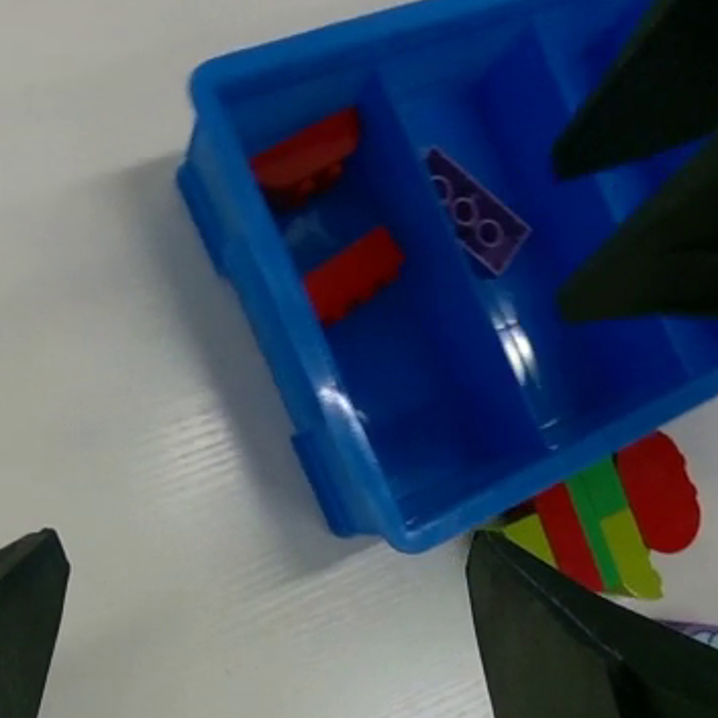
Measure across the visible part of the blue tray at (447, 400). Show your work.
Real size ~ 19.4 cm
Opposite edges: (392, 11), (593, 459)
Size in pixels = sqrt((593 - 392)**2 + (459 - 11)**2) = 491 px
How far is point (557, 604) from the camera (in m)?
0.104
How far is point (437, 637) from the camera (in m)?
0.384
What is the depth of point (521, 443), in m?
0.351
